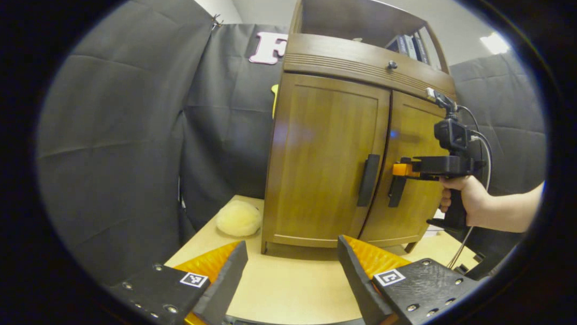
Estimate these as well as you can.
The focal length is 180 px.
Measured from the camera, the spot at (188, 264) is 0.077 m away.
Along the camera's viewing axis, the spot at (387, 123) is 0.273 m out.
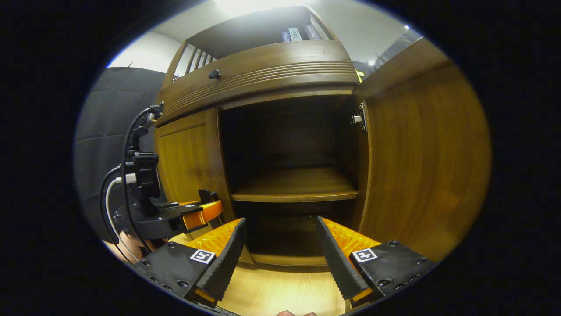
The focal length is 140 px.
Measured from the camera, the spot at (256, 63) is 0.208 m away.
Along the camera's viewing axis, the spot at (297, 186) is 0.324 m out.
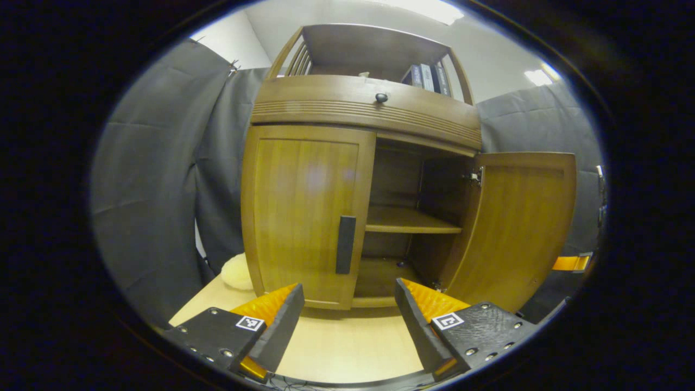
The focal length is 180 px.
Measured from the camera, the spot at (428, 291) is 0.100 m away.
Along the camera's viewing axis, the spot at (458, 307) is 0.071 m out.
